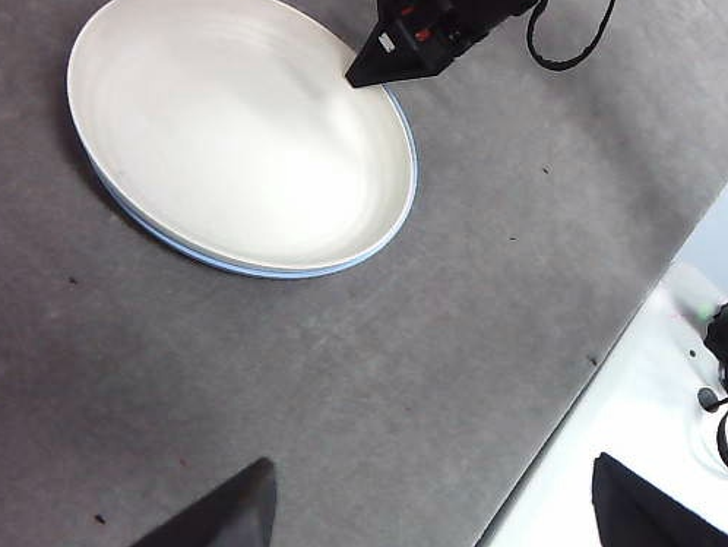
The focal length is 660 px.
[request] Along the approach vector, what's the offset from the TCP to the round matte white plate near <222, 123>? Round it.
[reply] The gripper's remaining advance to be level with the round matte white plate near <222, 123> is 33 centimeters.
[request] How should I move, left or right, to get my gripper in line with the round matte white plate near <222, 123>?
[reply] The lateral correction needed for the round matte white plate near <222, 123> is to the left.
